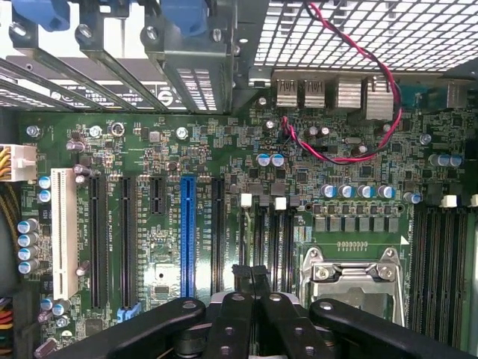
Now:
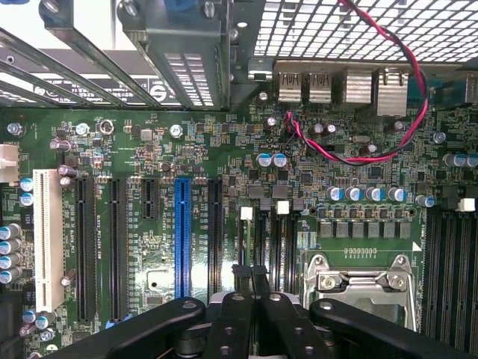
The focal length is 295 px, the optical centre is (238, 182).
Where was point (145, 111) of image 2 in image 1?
[153, 114]
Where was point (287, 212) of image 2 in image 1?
[284, 207]
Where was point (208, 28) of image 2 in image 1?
[216, 50]
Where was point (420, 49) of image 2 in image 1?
[403, 60]
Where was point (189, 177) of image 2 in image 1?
[194, 176]
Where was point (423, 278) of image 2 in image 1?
[410, 269]
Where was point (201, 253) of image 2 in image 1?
[205, 246]
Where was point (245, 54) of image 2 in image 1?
[246, 65]
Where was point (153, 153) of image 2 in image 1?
[161, 154]
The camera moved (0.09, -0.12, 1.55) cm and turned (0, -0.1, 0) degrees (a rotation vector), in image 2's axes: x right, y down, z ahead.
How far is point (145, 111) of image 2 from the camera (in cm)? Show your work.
In image 1: (153, 114)
Lens distortion: small
Without the rotation = (153, 114) rotated by (0, 0.1, 0) degrees = (154, 114)
Parallax in x = 154 - 145 = 9 px, too small to triangulate
Estimated depth ≈ 18.4 cm
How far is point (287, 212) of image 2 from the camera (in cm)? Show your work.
In image 1: (284, 207)
Lens distortion: small
Without the rotation = (284, 207) rotated by (0, 0.1, 0) degrees = (285, 207)
Parallax in y = 207 - 212 = -5 px, too small to triangulate
Estimated depth ≈ 17.2 cm
